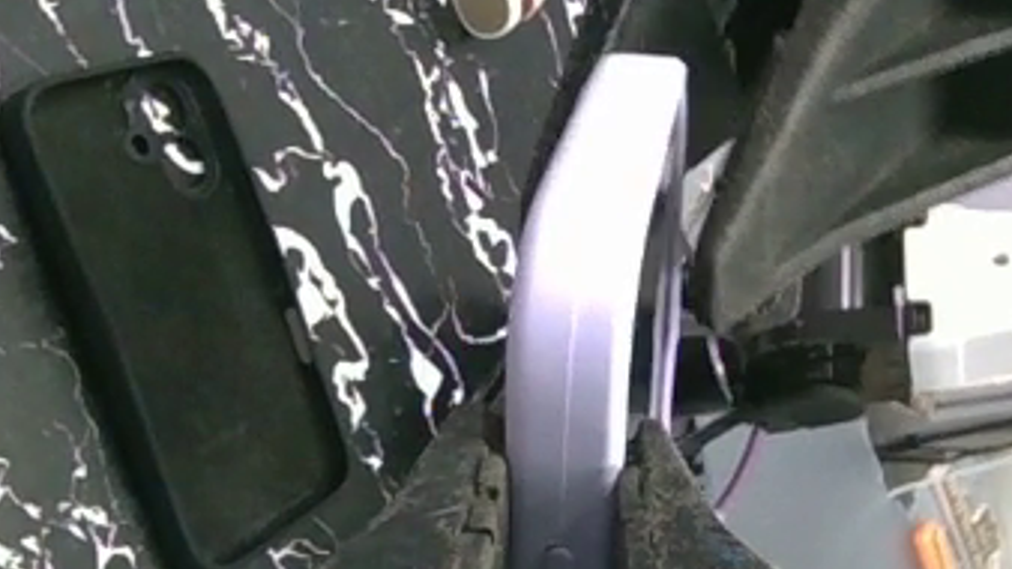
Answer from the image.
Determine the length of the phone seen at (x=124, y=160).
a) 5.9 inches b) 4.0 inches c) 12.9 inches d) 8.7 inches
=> a
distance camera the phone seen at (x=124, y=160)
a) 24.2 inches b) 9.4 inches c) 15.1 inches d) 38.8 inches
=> c
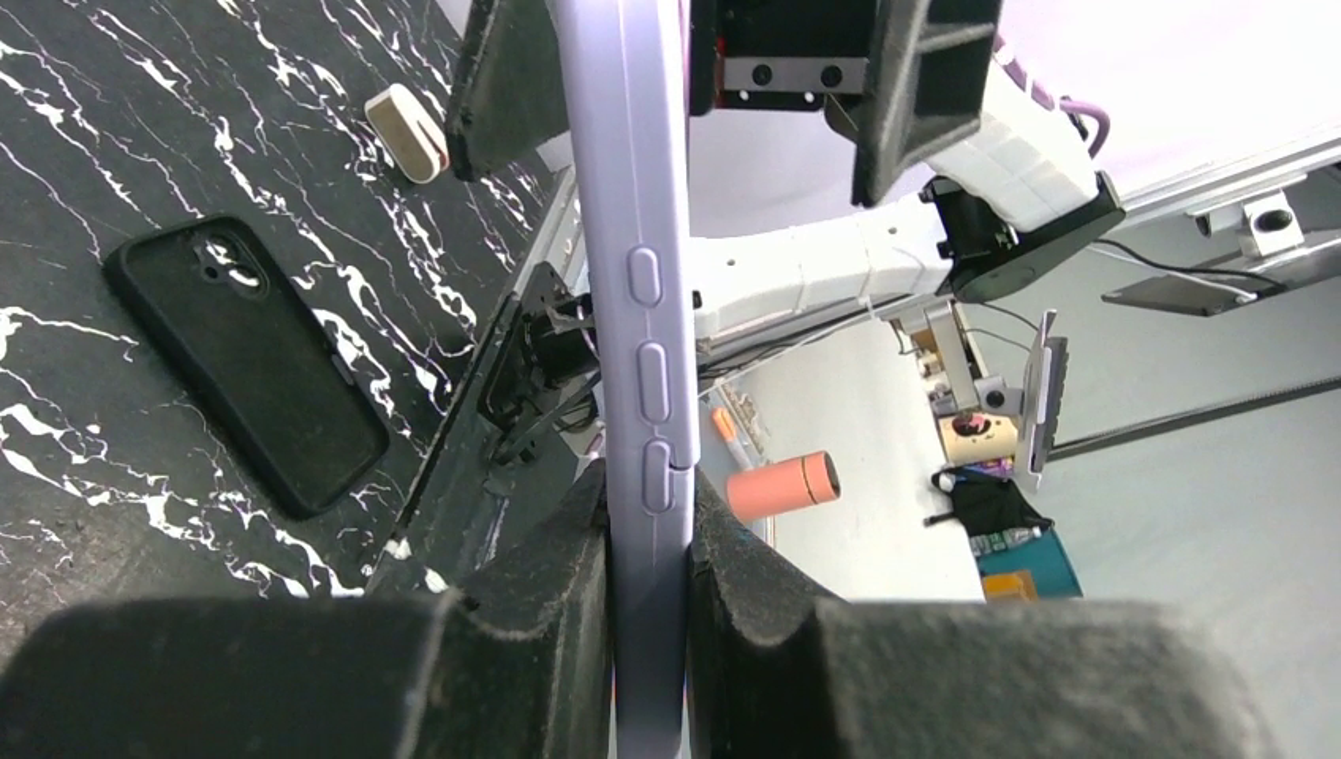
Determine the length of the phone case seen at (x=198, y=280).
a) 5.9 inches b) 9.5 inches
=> a
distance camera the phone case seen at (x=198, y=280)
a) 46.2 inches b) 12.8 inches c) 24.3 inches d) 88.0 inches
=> b
